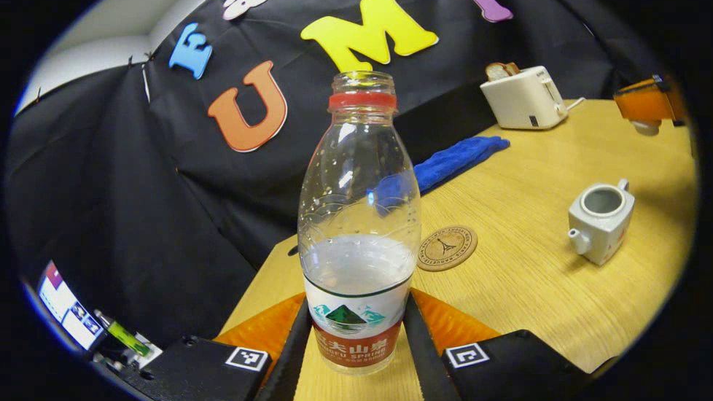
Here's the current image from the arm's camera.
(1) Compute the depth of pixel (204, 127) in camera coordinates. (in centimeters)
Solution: 66.0
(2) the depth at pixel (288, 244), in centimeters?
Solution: 66.4
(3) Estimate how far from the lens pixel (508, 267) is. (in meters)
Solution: 0.196
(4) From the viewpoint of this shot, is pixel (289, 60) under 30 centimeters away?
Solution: no
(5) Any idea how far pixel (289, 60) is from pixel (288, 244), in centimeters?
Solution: 64.3
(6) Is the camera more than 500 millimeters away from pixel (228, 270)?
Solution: yes
